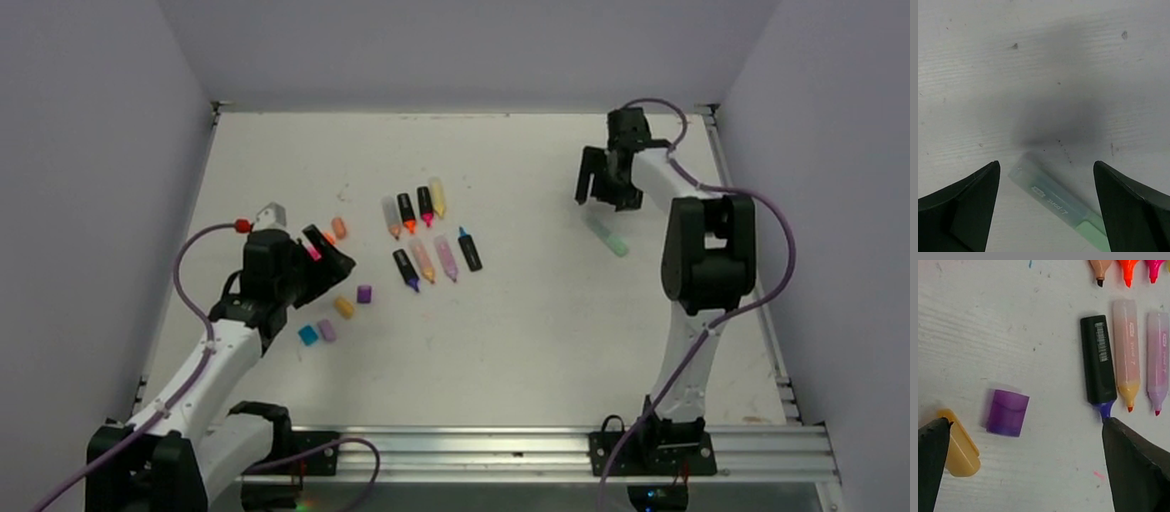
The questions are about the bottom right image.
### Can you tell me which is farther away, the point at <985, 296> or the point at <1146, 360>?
The point at <1146, 360>

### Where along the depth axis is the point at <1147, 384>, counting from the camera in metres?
0.324 meters

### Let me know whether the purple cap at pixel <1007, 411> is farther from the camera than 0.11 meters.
Yes

